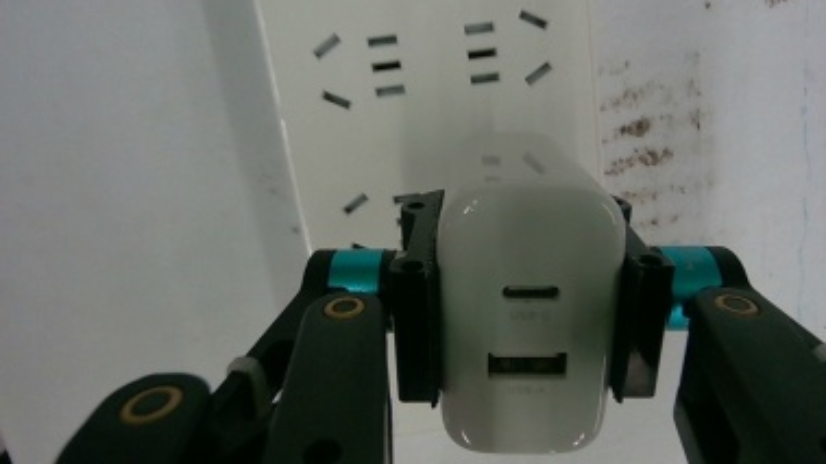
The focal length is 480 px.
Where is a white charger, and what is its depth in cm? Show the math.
Location: (530, 240)
Endpoints: (443, 292), (615, 292)
Span in pixels = 615 - 443 = 172 px
Physical span ~ 2.9 cm
Distance from the camera = focal length * physical span / span in pixels = 480 * 2.9 / 172 = 8.1 cm
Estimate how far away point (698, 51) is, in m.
0.15
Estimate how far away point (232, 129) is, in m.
0.15
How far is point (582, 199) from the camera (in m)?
0.07
